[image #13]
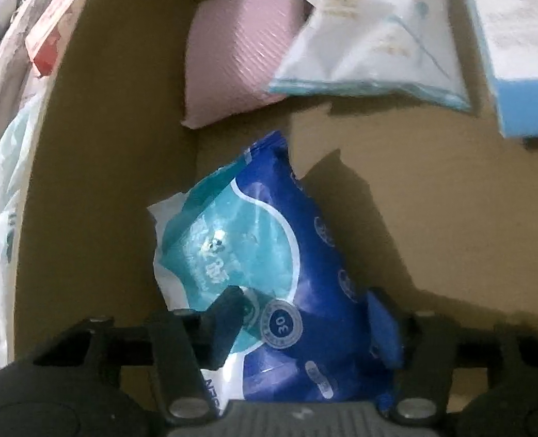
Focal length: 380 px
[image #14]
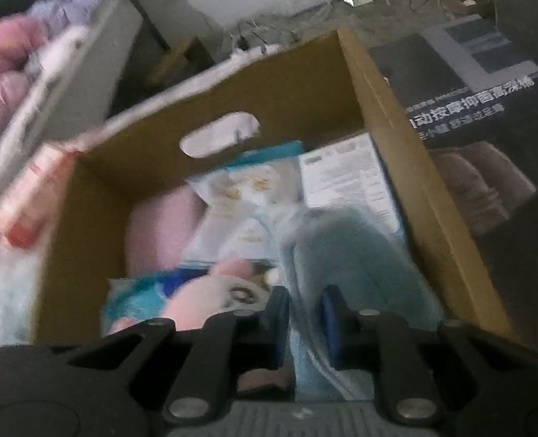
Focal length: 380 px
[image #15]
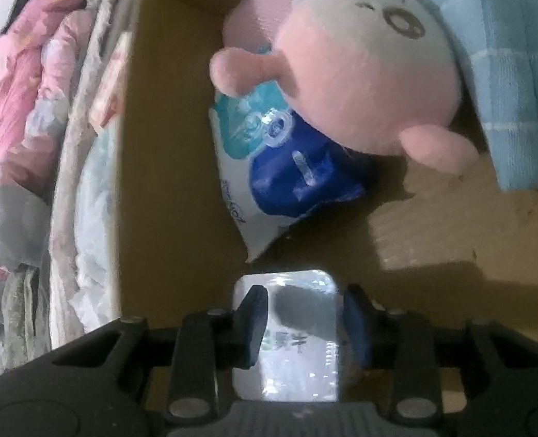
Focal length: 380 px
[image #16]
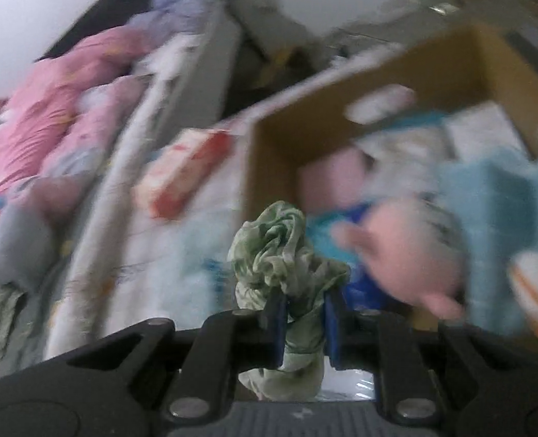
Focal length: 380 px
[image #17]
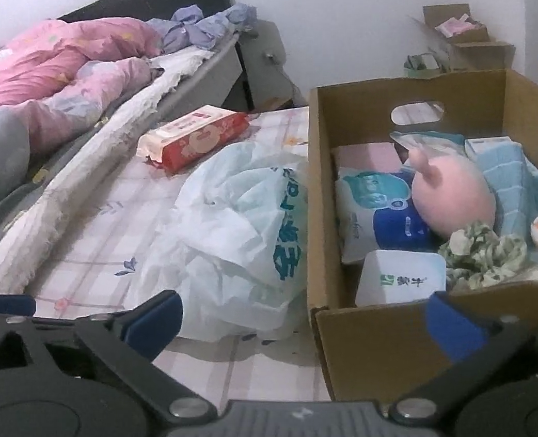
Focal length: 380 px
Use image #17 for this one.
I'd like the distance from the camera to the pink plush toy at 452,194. About 307 mm.
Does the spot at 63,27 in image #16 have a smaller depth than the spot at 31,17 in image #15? No.
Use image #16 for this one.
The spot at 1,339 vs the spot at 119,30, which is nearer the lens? The spot at 1,339.
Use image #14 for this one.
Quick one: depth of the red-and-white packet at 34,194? About 515 mm.
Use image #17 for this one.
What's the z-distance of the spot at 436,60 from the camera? About 1689 mm.
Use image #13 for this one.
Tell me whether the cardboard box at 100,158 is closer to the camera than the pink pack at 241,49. Yes.
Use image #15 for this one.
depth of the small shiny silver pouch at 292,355 About 129 mm.
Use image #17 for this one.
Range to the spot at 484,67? About 1448 mm.
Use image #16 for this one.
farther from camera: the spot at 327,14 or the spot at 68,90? The spot at 327,14.
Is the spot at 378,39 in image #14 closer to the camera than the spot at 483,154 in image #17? No.
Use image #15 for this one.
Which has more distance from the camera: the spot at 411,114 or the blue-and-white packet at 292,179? The blue-and-white packet at 292,179.
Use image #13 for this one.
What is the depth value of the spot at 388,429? About 53 mm.
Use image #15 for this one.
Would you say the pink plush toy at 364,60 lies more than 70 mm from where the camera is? Yes.
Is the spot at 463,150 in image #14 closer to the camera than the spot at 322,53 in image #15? No.
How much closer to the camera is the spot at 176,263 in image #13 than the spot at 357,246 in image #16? 123 mm.
